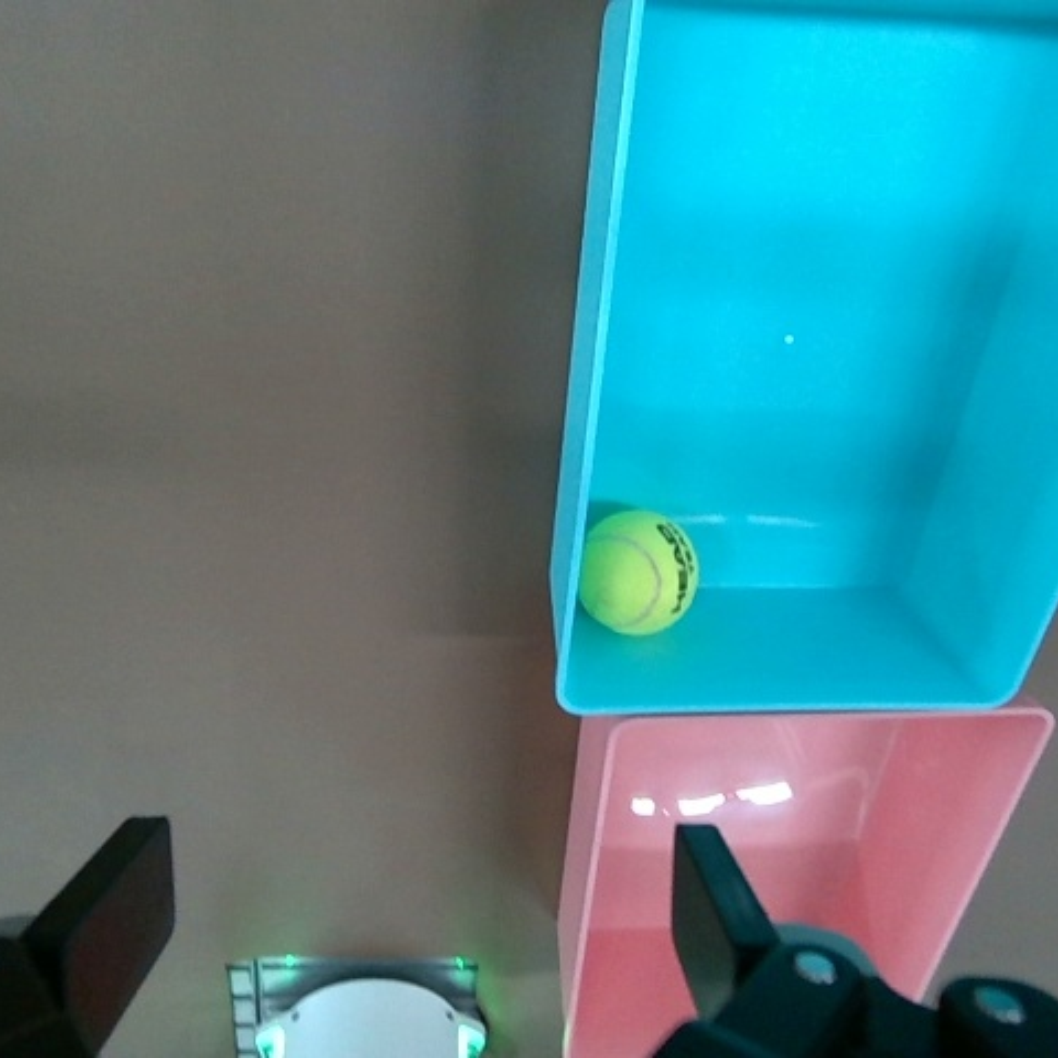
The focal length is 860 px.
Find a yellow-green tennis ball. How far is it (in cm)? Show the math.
Pixel: (640, 574)
Opposite edges: (639, 512), (639, 633)
Size in the image = 633 - 512 = 121 px
Physical size ≈ 6.4 cm
Distance = focal length × physical size / size in the image = 860 × 6.4 / 121 = 45.5 cm
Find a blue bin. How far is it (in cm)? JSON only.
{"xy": [884, 276], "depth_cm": 42.5}
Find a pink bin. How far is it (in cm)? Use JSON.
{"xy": [860, 821], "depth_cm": 62.3}
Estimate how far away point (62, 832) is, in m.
0.569
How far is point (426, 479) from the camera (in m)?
0.462
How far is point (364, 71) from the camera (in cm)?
36.3
